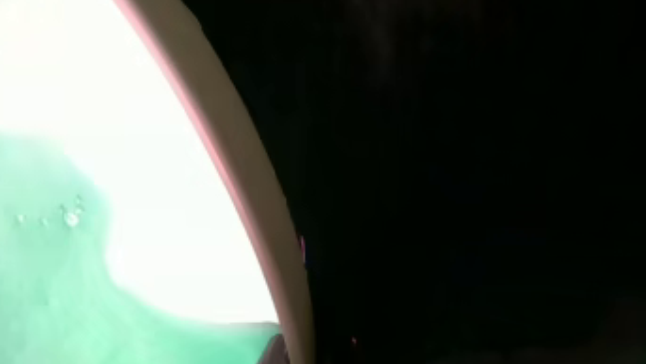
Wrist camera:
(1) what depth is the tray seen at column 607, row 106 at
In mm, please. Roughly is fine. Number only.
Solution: 73
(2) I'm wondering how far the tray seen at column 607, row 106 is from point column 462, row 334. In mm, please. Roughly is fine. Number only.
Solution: 40
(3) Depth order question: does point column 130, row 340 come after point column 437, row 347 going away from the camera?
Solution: yep
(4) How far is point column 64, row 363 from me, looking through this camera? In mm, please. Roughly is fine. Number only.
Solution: 131
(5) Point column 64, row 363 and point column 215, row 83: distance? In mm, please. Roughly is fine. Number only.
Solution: 81
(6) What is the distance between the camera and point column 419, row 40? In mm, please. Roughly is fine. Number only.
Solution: 77
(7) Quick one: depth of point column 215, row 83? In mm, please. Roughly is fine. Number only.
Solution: 86
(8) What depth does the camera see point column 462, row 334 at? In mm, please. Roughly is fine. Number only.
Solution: 94
